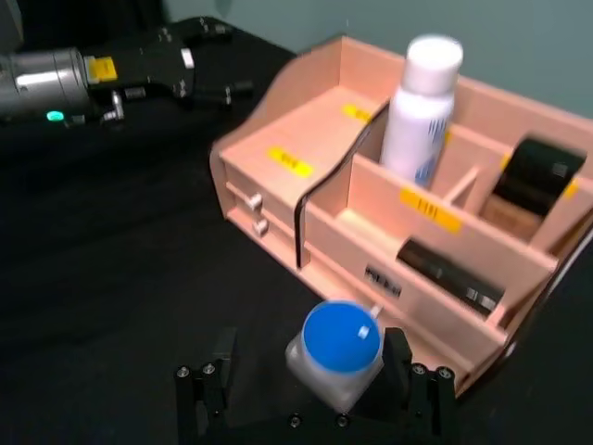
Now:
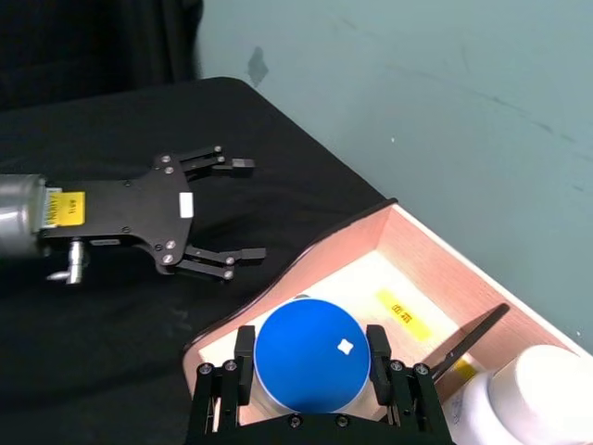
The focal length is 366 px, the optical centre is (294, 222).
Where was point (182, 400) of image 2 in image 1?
[214, 218]
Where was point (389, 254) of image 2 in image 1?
[349, 83]
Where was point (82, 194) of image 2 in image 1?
[110, 58]
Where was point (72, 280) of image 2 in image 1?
[119, 117]
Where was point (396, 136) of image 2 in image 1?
[349, 16]
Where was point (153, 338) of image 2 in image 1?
[182, 189]
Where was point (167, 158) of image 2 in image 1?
[166, 31]
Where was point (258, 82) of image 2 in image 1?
[225, 9]
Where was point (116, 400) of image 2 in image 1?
[165, 226]
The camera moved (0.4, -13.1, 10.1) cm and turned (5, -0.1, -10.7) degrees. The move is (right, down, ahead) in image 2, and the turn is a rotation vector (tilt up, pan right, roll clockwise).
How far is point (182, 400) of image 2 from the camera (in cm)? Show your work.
Same point in image 1: (214, 218)
Lens distortion: small
With the camera's turn undone = (214, 218) rotated by (-5, 0.1, 10.7) degrees = (214, 235)
Disparity in y = 235 - 400 = -165 px
Pixels from centre = 235 - 222 = 13 px
Depth = (focal length * move down - pixels from centre * move ahead) / disparity = (366 * (-13.1) - 13 * 10.1) / (-165) = (-4794.6 - 131.3) / (-165) = -4925.9 / (-165) = 29.9 cm
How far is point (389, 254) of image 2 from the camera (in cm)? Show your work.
Same point in image 1: (349, 83)
Lens distortion: small
With the camera's turn undone = (349, 83) rotated by (-5, 0.1, 10.7) degrees = (369, 130)
Disparity in y = 130 - 254 = -124 px
Pixels from centre = 130 - 222 = -92 px
Depth = (focal length * move down - pixels from centre * move ahead) / disparity = (366 * (-13.1) - (-92) * 10.1) / (-124) = (-4794.6 - (-929.2)) / (-124) = -3865.4 / (-124) = 31.2 cm
